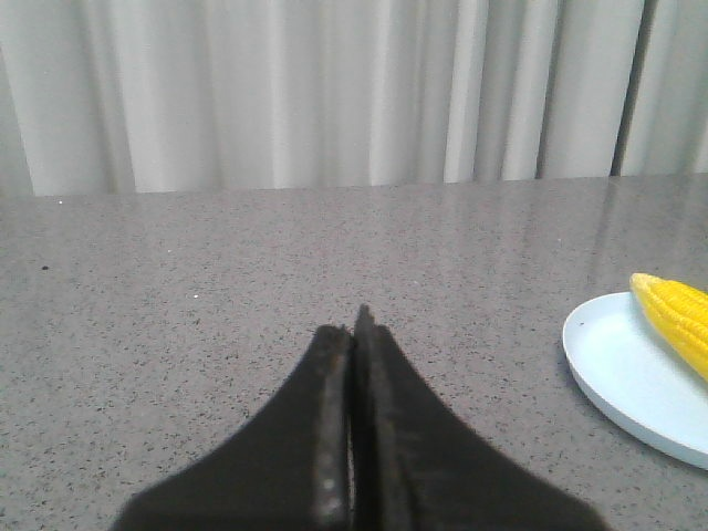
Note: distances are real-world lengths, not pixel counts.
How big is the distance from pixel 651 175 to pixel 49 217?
0.810 meters

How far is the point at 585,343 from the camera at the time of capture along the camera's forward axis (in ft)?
1.336

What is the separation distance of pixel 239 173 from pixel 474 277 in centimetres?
38.1

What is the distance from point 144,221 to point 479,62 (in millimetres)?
467

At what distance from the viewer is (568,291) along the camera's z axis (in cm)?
49.0

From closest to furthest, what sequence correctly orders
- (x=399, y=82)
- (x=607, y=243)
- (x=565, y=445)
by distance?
1. (x=565, y=445)
2. (x=607, y=243)
3. (x=399, y=82)

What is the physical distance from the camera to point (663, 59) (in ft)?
2.438

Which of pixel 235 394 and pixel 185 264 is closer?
pixel 235 394

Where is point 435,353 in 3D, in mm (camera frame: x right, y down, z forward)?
(60, 84, 407)

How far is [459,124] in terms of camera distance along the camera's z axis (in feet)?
2.440

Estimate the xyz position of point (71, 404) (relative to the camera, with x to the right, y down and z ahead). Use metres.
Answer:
(-0.185, 0.107, 0.357)

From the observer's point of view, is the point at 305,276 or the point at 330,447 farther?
the point at 305,276

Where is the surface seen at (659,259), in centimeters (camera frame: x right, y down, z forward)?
(30.7, 1.9, 55.1)

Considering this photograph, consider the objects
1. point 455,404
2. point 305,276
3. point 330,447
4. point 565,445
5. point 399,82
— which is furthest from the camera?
point 399,82

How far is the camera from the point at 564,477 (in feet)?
1.004

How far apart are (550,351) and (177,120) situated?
1.742ft

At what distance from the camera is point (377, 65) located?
2.304 feet

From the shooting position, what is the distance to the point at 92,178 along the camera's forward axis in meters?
0.727

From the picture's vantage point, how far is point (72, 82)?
67.5cm

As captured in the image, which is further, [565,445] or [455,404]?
[455,404]

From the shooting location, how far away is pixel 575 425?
34.2cm

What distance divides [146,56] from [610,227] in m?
0.581

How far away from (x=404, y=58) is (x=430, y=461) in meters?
0.691
